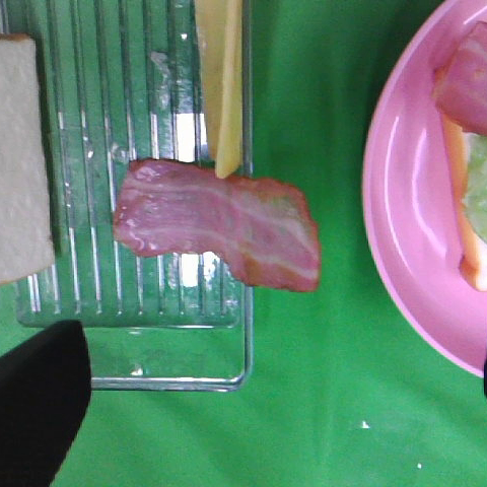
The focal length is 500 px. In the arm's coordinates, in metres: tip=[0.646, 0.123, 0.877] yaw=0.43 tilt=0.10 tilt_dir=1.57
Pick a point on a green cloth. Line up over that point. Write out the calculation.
Green cloth: at (348, 401)
Spot straight below the gripper: (276, 258)
Gap right in the image ≈ 0.045 m
Gap up in the image ≈ -0.111 m
Image right, in the arm's axes = (cos(yaw), sin(yaw)) = (cos(0.43), sin(0.43)) = (0.909, 0.417)
Image up, in the arm's axes = (-sin(yaw), cos(yaw)) = (-0.417, 0.909)
Move = gap right × image right + gap up × image up = 0.045 × (0.909, 0.417) + (-0.111) × (-0.417, 0.909) = (0.087, -0.082) m
New position = tip + move = (0.646, 0.123) + (0.087, -0.082) = (0.733, 0.041) m
Distance to move = √(0.087² + (-0.082)²) = 0.120 m
Lined up already (within 0.02 m)? 0.120 ≥ 0.02, so no
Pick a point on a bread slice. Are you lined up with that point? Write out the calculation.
Bread slice: at (8, 242)
Spot straight below the gripper: (276, 258)
Gap right in the image ≈ -0.116 m
Gap up in the image ≈ -0.007 m, after correcting for the viewing angle (in raw pixels, the point is above the landing spot)
Image right, in the arm's axes = (cos(yaw), sin(yaw)) = (cos(0.43), sin(0.43)) = (0.909, 0.417)
Image up, in the arm's axes = (-sin(yaw), cos(yaw)) = (-0.417, 0.909)
Move = gap right × image right + gap up × image up = -0.116 × (0.909, 0.417) + (-0.007) × (-0.417, 0.909) = (-0.103, -0.055) m
New position = tip + move = (0.646, 0.123) + (-0.103, -0.055) = (0.543, 0.068) m
Distance to move = √((-0.103)² + (-0.055)²) = 0.117 m
Lined up (within 0.02 m)? 0.117 ≥ 0.02, so no
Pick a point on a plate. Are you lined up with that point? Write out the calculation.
Plate: at (409, 218)
Spot straight below the gripper: (276, 258)
Gap right in the image ≈ 0.071 m
Gap up in the image ≈ -0.003 m
Image right, in the arm's axes = (cos(yaw), sin(yaw)) = (cos(0.43), sin(0.43)) = (0.909, 0.417)
Image up, in the arm's axes = (-sin(yaw), cos(yaw)) = (-0.417, 0.909)
Move = gap right × image right + gap up × image up = 0.071 × (0.909, 0.417) + (-0.003) × (-0.417, 0.909) = (0.066, 0.027) m
New position = tip + move = (0.646, 0.123) + (0.066, 0.027) = (0.712, 0.150) m
Distance to move = √(0.066² + 0.027²) = 0.071 m
Lined up (within 0.02 m)? 0.071 ≥ 0.02, so no
